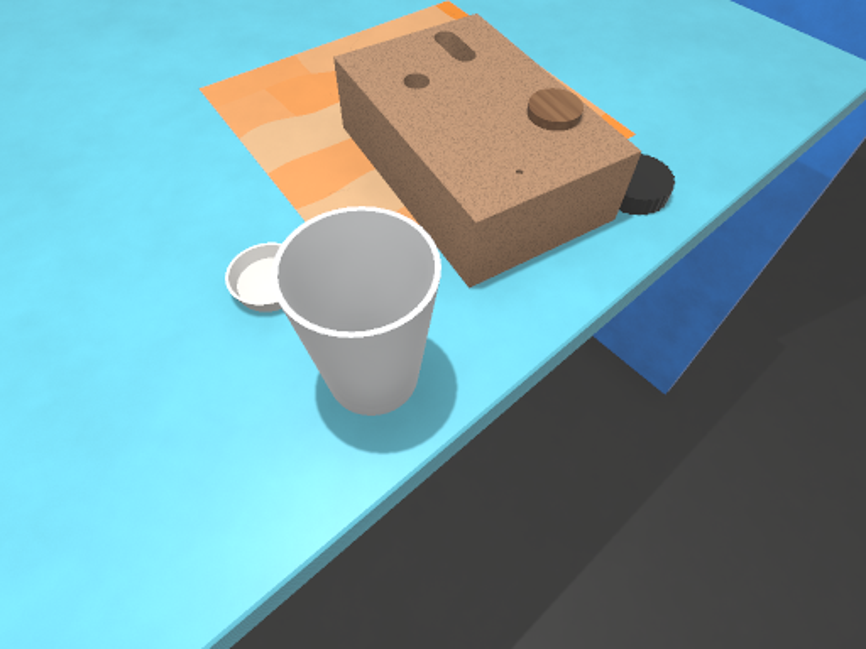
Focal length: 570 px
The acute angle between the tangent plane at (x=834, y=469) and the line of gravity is 90 deg.
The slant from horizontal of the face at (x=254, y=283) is 0 deg.
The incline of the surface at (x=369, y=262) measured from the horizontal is 83 deg.
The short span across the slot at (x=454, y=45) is 2 centimetres.
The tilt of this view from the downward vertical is 34 deg.
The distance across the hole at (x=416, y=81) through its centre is 2 centimetres.
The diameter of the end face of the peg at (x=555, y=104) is 4 centimetres.
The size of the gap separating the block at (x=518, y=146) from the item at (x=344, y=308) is 6 centimetres.
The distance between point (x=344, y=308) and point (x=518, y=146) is 16 centimetres.
